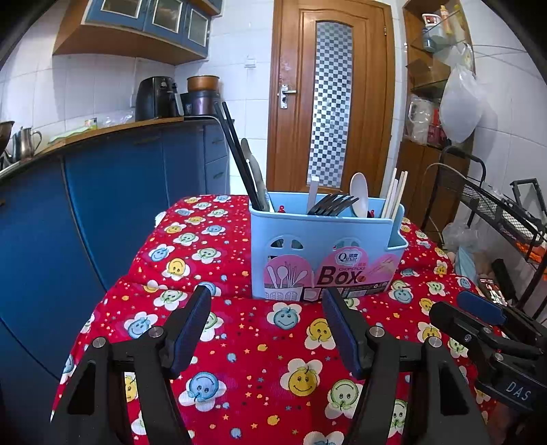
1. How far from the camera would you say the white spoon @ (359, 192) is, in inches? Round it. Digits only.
9
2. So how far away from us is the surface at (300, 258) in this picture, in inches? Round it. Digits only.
8
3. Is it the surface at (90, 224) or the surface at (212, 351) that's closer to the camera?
surface at (212, 351)
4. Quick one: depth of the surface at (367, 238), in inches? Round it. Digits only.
8
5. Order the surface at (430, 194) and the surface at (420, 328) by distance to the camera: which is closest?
surface at (420, 328)
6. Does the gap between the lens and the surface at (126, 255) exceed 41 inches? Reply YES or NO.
NO
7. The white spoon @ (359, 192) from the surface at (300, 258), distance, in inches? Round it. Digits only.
4
